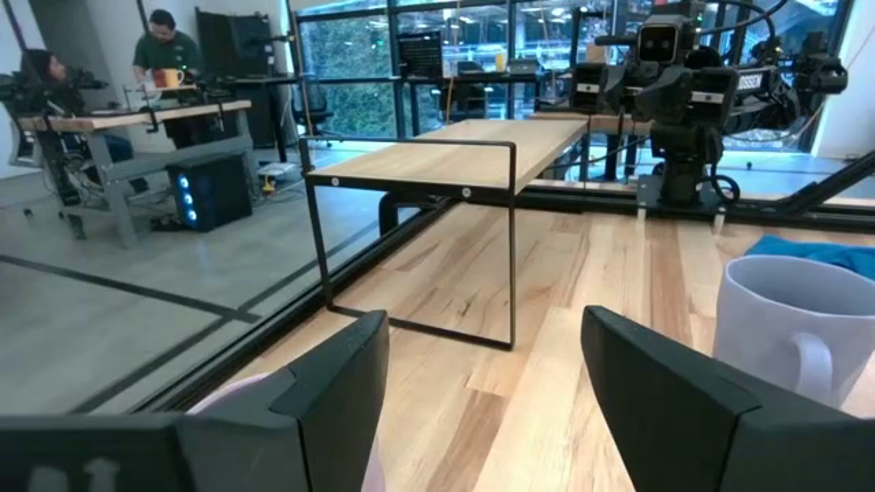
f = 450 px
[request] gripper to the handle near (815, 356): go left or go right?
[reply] It's right for the handle near (815, 356).
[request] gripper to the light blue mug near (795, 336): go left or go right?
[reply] It's right for the light blue mug near (795, 336).
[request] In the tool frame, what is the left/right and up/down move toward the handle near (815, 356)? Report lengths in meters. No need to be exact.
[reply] It's 0.20 meters right and 0.08 meters down.
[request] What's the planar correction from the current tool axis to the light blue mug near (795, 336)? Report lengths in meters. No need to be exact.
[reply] You'd move 0.20 meters right and 0.08 meters down.
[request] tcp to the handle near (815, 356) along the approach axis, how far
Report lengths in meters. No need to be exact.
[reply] 0.11 meters ahead.
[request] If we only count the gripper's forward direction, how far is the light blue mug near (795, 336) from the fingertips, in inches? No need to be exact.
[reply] 5 inches forward.
